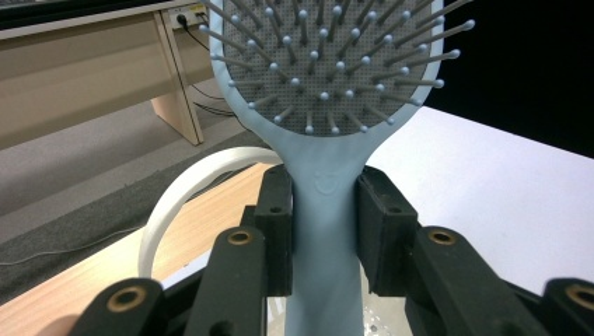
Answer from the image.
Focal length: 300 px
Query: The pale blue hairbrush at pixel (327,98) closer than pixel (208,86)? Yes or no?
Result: yes
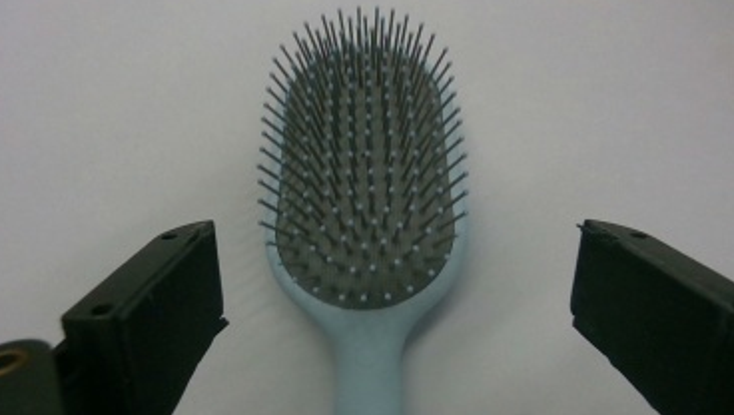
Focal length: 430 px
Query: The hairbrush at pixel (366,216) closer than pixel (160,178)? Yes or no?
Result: yes
